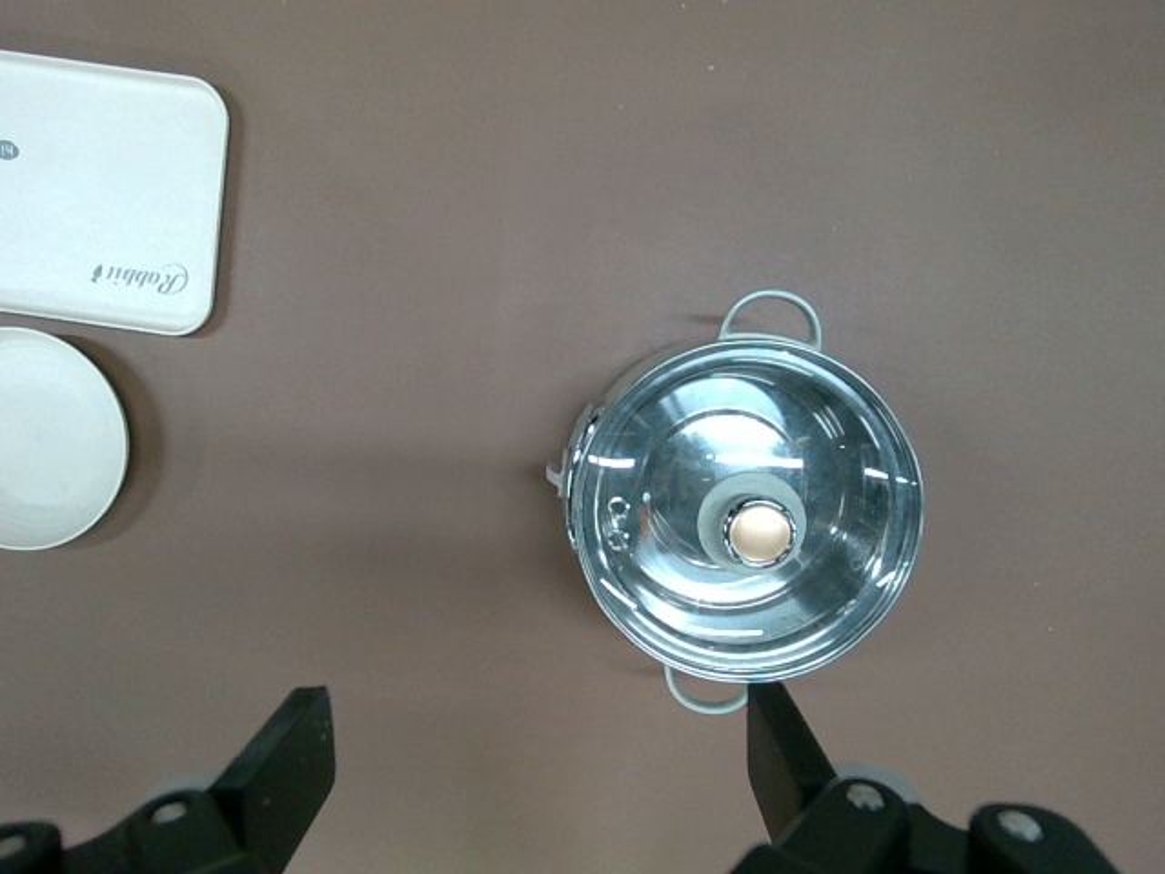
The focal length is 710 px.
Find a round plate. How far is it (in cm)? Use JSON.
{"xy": [62, 419], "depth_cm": 63.2}
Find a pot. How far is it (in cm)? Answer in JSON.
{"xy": [738, 483], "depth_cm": 45.2}
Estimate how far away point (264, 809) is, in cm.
11.7
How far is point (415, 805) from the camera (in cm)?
65.9
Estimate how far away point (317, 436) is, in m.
0.63
